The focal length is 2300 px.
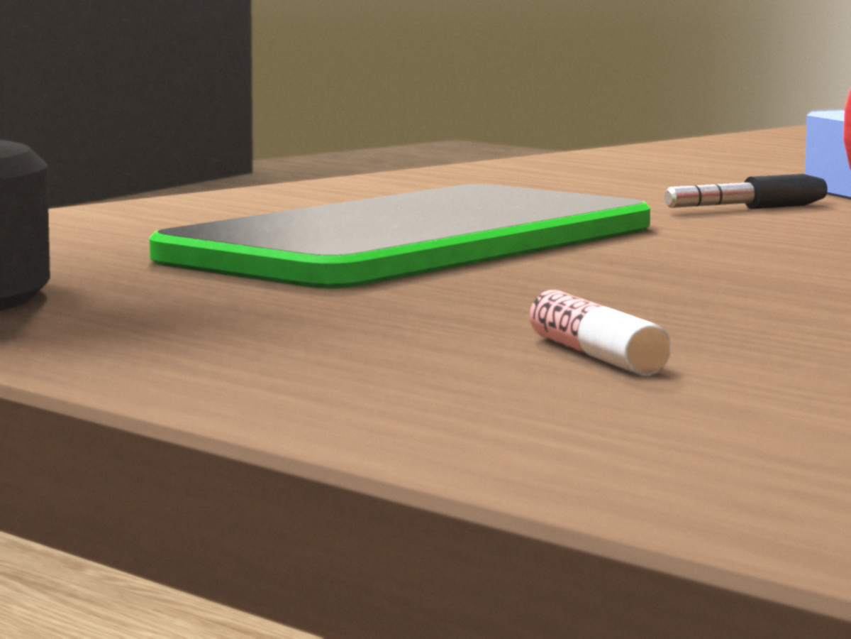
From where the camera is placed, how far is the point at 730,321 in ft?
1.701

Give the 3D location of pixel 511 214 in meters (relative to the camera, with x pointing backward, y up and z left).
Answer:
(-0.633, 0.029, -0.024)

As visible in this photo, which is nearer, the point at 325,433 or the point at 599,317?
the point at 325,433

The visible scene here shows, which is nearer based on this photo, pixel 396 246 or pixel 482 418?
pixel 482 418

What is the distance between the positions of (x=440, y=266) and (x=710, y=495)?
8.93 inches

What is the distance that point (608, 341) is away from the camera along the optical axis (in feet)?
1.516

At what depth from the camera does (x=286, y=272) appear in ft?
1.849

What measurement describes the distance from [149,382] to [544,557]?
0.418 ft

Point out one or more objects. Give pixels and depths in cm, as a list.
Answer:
- battery (601,332): 46.6 cm

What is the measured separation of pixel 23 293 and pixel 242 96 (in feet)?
17.838

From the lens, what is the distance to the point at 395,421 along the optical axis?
1.371ft

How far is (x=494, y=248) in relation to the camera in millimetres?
602

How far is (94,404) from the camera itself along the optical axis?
431mm

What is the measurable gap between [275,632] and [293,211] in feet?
5.400

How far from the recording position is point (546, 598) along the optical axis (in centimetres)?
34.9

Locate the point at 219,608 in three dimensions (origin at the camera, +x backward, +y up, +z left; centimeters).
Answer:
(-232.1, -29.1, 20.8)

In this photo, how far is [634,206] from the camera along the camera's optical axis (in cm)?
65.3
